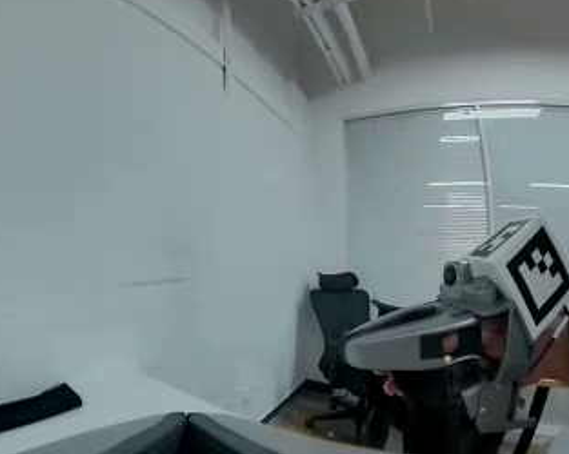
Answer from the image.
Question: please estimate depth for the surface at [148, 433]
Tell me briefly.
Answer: Around 6.8 cm.

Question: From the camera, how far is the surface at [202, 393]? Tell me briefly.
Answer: I'd say 101.7 cm.

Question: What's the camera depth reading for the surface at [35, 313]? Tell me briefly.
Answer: It's about 45.9 cm away.

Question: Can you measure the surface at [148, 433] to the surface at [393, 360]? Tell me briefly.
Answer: The distance is about 17.9 cm.

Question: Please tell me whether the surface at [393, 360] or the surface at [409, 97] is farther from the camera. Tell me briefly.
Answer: I think the surface at [409, 97].

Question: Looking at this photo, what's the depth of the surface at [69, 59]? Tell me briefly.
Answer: It's 59.3 cm away.

